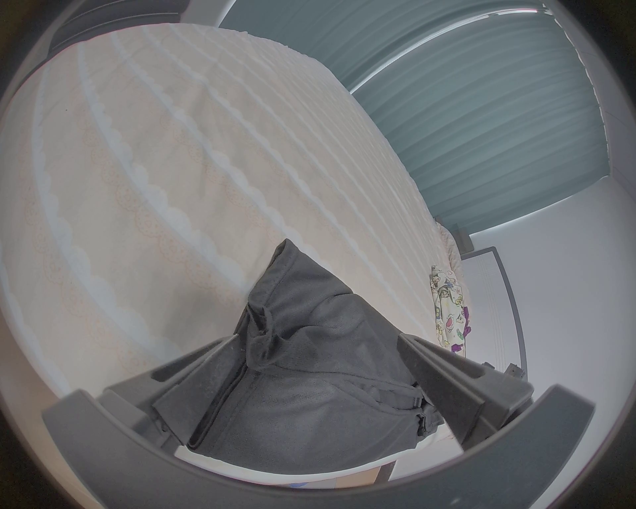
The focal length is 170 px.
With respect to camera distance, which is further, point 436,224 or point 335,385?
point 436,224

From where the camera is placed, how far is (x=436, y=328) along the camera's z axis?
0.500m

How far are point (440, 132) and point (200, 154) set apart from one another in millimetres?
1657

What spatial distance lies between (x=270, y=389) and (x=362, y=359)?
0.384 feet

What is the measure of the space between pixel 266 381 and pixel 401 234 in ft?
1.572

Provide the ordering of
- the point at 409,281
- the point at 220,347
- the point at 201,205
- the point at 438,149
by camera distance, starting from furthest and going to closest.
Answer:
the point at 438,149, the point at 409,281, the point at 201,205, the point at 220,347

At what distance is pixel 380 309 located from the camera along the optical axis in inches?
10.77

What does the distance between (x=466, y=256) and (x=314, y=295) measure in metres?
1.863

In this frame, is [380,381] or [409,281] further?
[409,281]

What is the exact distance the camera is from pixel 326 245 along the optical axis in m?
0.226

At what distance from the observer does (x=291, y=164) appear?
0.226 m

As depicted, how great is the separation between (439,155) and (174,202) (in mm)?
1739

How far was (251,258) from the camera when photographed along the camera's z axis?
0.150 metres

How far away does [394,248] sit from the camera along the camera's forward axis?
0.394 metres

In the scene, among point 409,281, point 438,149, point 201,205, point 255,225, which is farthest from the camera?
point 438,149

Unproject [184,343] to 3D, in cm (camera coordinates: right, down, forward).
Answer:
(-9.1, 6.1, 9.2)

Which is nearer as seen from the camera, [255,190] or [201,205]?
[201,205]

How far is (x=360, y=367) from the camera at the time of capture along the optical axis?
0.577ft

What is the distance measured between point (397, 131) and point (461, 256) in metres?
1.291

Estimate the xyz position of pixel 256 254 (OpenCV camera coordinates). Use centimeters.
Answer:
(-5.5, 0.0, 15.4)

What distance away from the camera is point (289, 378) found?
12.4cm

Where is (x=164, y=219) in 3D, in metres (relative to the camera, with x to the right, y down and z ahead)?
(-0.117, -0.027, 0.104)

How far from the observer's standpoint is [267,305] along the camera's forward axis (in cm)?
13.8
